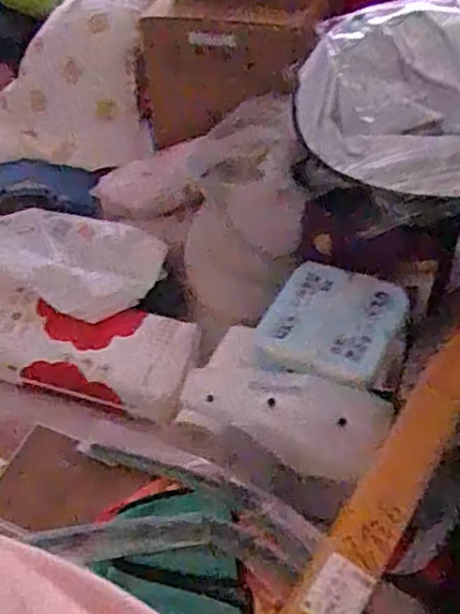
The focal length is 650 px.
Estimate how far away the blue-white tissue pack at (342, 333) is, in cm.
102.0
